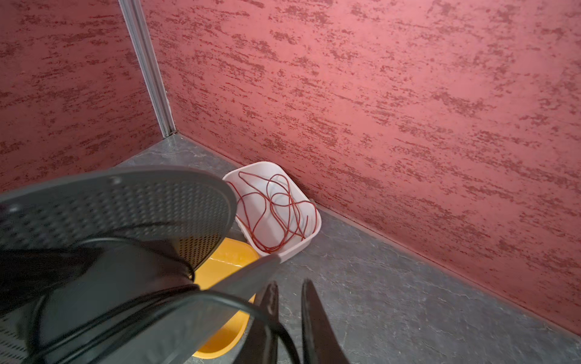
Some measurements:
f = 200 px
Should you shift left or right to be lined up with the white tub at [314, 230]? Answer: Right.
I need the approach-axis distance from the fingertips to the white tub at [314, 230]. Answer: Approximately 27.2 cm.
